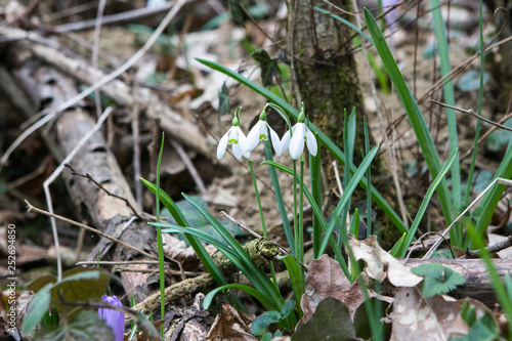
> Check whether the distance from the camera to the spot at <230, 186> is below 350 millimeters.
No.
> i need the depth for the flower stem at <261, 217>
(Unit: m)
0.493 meters.
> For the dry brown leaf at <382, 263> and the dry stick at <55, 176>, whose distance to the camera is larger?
The dry stick.
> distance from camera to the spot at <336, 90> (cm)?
61.9 centimeters.
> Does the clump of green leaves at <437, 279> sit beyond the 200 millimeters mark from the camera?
Yes.
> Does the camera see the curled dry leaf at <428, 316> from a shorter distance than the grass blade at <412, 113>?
Yes.
